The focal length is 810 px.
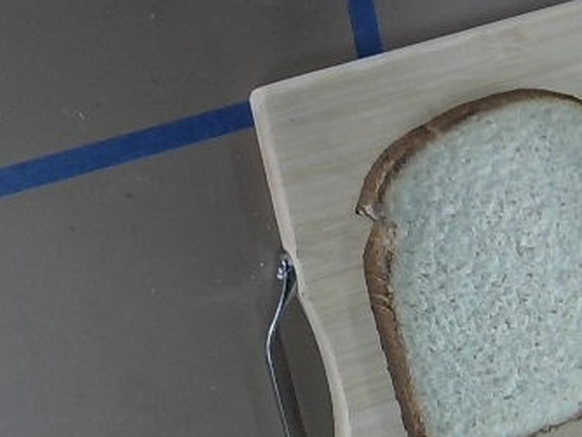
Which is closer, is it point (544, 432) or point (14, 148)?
point (14, 148)

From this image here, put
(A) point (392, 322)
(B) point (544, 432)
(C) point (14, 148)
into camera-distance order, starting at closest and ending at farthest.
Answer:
1. (C) point (14, 148)
2. (A) point (392, 322)
3. (B) point (544, 432)

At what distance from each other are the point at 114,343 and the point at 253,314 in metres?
0.056

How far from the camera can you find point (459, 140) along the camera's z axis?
297 millimetres

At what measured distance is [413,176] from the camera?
29.4cm

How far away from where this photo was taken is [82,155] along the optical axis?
290 mm

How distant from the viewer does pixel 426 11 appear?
0.312m

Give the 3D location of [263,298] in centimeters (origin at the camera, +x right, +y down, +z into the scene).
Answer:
(-1.1, 3.2, 31.8)

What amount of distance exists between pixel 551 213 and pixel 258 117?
0.115m

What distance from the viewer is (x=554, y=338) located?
1.058 ft

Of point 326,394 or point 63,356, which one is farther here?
point 326,394

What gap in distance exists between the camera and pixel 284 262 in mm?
308

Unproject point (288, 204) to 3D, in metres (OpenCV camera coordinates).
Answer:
(-0.001, -0.005, 0.297)

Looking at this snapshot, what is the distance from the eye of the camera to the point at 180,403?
1.039ft

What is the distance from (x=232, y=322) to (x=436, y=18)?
139mm

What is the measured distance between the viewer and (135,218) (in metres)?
0.299

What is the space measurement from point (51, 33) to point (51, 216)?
0.212ft

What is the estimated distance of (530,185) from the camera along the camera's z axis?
0.307m

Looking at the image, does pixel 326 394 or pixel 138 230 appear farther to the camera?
pixel 326 394

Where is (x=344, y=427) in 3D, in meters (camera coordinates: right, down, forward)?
(0.021, 0.084, 0.322)

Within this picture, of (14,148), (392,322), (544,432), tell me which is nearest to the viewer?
(14,148)

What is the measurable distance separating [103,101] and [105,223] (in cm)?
4.4

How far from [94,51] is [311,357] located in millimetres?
146
